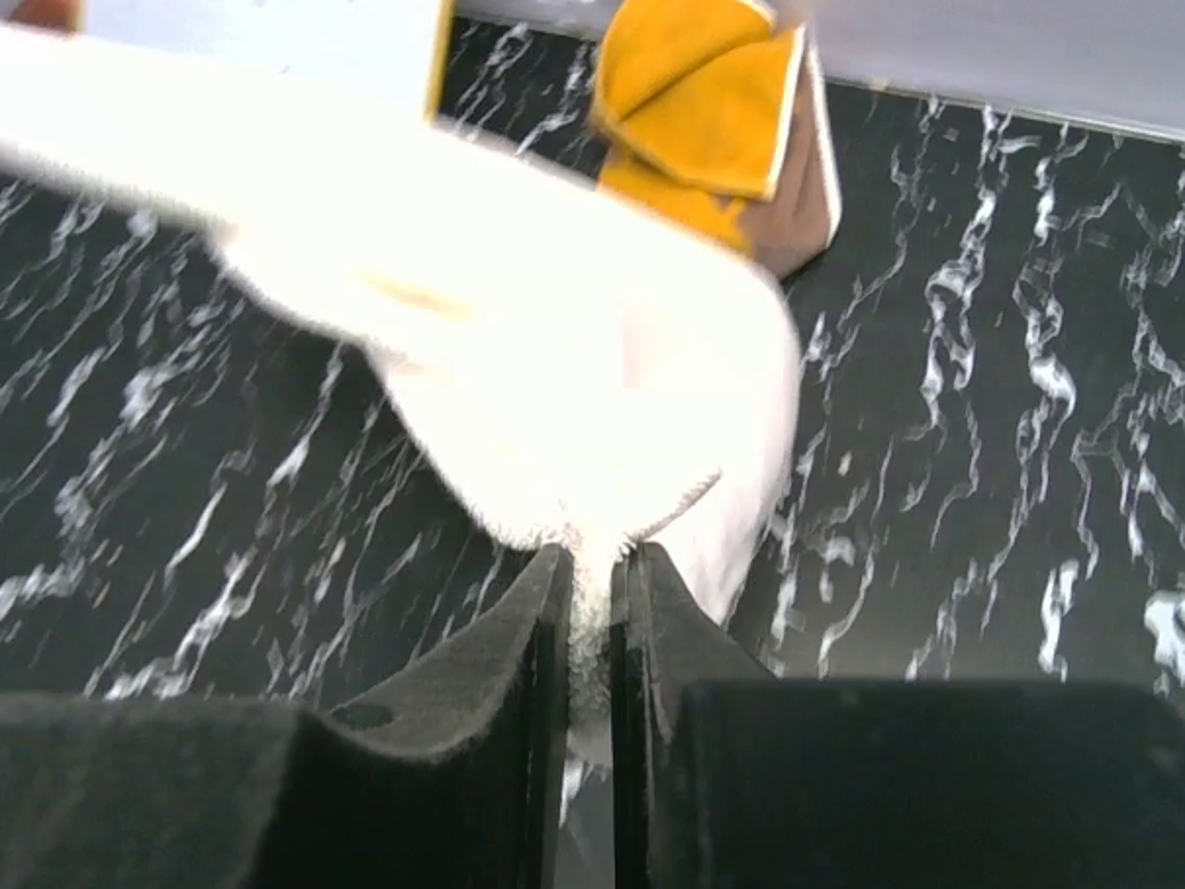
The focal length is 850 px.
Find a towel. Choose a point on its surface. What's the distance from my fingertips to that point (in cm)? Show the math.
Where the fingertips would meet: at (596, 557), depth ≈ 14.9 cm
Towel: at (708, 102), depth ≈ 52.2 cm
Ahead = object depth − fingertip depth = 52.2 − 14.9 = 37.3 cm
Right of the fingertips ≈ 4.8 cm
Down from the fingertips ≈ -23.7 cm
Distance = √(ahead² + right² + down²) = √(37.3² + 4.8² + (-23.7)²) = 44.5 cm
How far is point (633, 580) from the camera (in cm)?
12.6
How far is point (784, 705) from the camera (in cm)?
3.4
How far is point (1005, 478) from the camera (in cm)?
44.1
